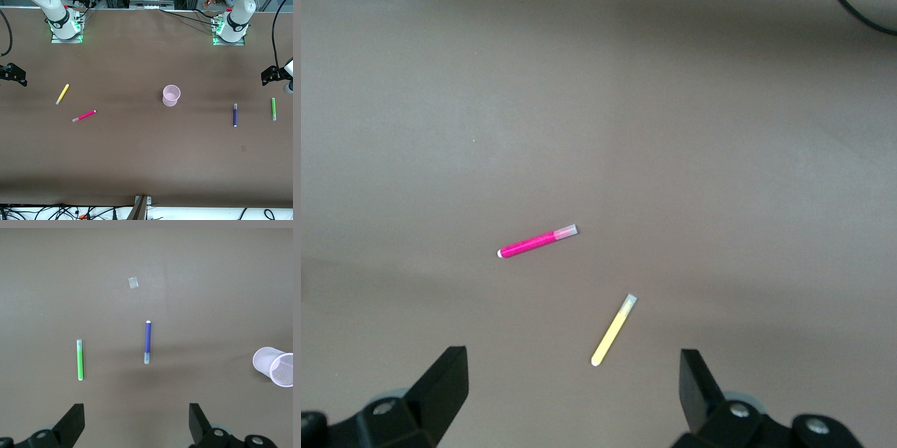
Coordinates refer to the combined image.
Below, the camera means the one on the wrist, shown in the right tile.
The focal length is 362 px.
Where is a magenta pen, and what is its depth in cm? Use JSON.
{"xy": [538, 242], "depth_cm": 57.8}
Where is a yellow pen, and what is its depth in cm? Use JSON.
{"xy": [613, 330], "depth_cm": 58.5}
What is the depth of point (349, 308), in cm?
60.6
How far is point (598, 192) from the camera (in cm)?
57.0
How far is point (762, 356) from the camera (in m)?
0.581
